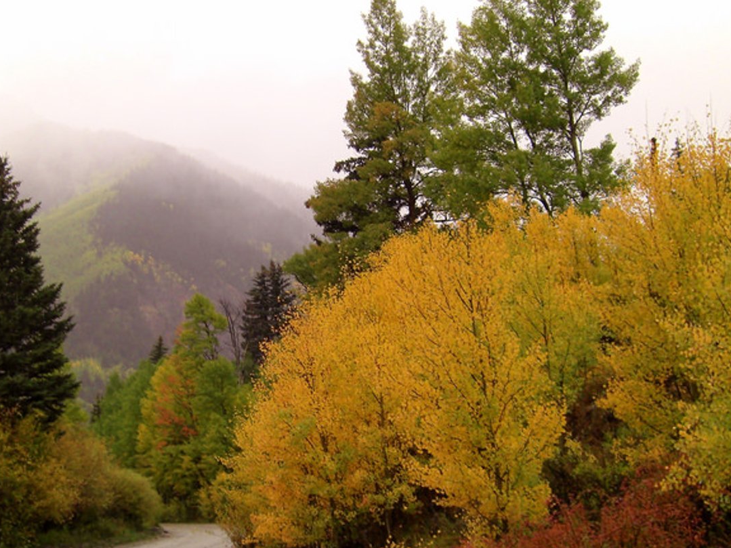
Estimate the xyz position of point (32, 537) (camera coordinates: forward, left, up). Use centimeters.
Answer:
(3198, 1530, -1212)

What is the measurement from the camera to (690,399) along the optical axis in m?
15.5

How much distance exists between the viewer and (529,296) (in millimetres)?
17208

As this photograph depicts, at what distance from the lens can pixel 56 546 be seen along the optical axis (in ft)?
109

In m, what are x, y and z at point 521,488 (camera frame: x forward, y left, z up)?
(13.27, -2.73, -3.81)

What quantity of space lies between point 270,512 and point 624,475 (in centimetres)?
1018

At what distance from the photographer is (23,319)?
1208 inches

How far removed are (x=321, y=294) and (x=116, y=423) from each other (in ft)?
174

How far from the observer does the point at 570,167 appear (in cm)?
2466

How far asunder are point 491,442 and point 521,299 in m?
4.57

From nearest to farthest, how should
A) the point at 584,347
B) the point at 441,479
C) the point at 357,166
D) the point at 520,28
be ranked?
the point at 441,479 < the point at 584,347 < the point at 520,28 < the point at 357,166

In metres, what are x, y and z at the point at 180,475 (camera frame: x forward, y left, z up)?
(57.40, 14.90, -16.20)

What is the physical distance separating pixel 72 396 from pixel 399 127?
755 inches

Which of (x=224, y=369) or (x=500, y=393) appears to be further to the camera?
(x=224, y=369)

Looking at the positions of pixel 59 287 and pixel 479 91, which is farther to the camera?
pixel 59 287

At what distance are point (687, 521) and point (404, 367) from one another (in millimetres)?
5791

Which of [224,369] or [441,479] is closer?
[441,479]

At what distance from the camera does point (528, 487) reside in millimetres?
13519

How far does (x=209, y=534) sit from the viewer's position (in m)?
46.6

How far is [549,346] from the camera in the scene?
1650 cm

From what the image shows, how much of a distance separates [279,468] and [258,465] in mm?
1259

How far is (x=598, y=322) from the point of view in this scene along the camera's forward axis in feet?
57.9

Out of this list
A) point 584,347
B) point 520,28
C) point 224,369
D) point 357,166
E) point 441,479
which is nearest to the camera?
point 441,479
